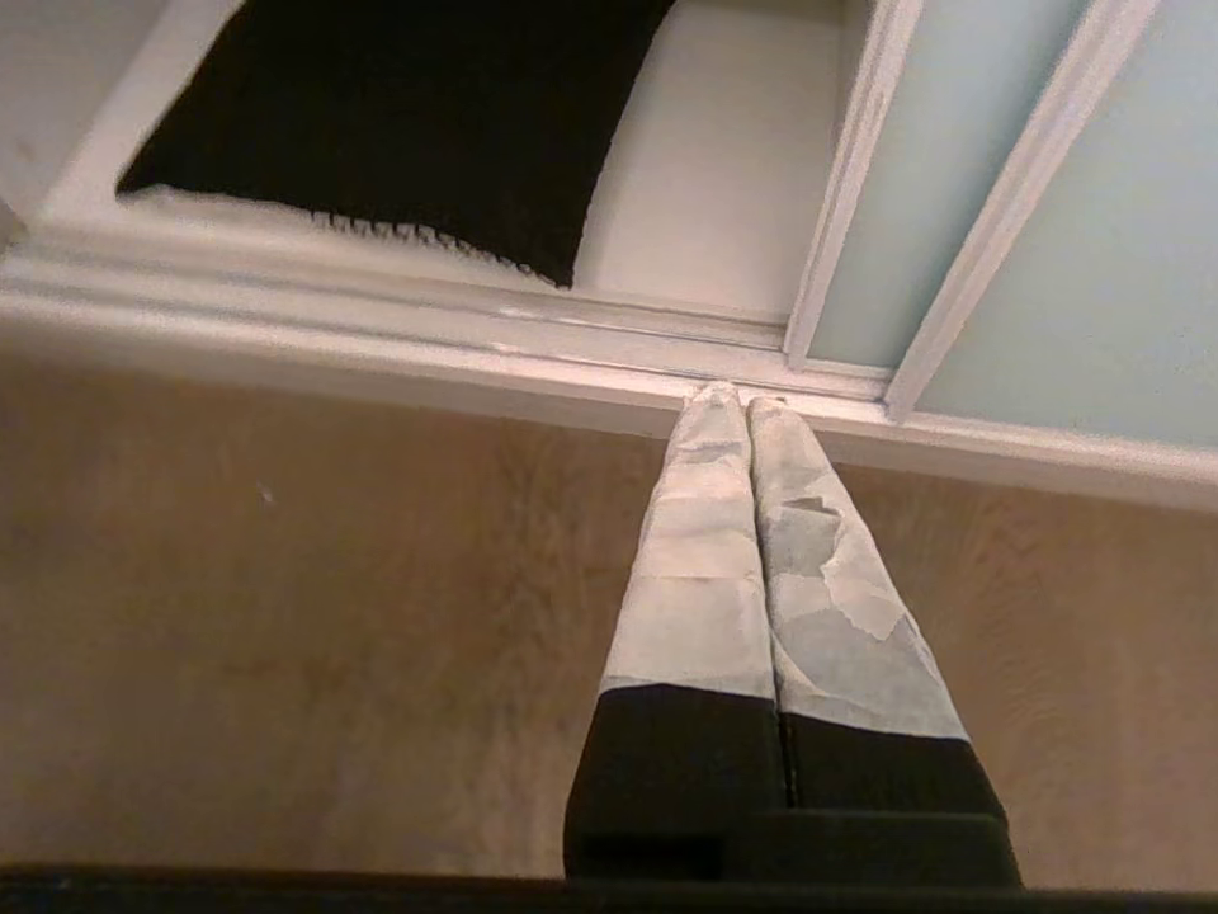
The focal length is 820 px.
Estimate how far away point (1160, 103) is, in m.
0.424
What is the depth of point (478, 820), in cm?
63.7
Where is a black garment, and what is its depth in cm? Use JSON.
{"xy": [400, 116], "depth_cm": 73.8}
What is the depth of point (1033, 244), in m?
0.523
